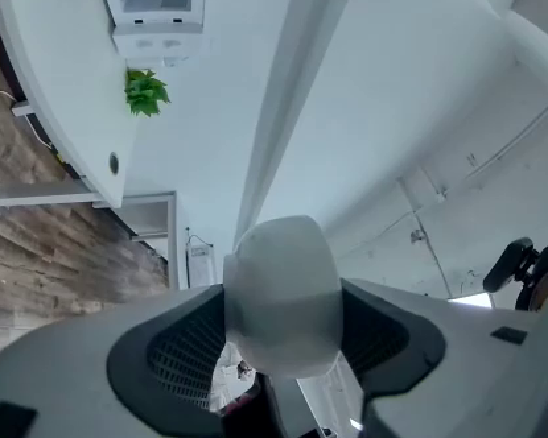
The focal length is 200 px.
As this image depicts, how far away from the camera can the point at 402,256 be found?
208.6cm

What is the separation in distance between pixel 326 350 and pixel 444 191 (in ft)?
6.934

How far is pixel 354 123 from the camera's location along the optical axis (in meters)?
1.029

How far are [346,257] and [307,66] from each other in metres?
3.000

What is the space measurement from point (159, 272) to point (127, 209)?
5.575ft

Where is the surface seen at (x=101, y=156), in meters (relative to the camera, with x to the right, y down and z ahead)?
(-0.422, -0.133, 0.380)

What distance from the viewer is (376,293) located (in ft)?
0.271

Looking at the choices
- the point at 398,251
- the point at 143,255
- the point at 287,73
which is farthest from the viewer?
the point at 143,255

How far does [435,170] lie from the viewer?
1.551 metres

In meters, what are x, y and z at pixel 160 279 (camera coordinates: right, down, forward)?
(-1.766, 0.987, 2.921)

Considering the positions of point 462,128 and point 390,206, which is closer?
point 462,128

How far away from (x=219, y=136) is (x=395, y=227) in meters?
2.120

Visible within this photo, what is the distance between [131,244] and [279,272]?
2598 mm

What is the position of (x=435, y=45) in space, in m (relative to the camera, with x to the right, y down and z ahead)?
(0.784, -0.799, 0.555)

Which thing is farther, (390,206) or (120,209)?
(390,206)

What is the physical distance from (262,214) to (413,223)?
5.280 ft

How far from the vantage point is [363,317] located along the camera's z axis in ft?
0.261

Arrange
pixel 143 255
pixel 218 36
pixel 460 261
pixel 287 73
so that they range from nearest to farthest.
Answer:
1. pixel 218 36
2. pixel 287 73
3. pixel 460 261
4. pixel 143 255

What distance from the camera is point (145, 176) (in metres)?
1.267

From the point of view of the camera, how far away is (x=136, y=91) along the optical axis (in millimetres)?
484

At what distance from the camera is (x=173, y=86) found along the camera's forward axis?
0.730 metres

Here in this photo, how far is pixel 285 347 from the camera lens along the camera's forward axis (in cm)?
9.3

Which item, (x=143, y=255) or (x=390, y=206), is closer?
(x=390, y=206)
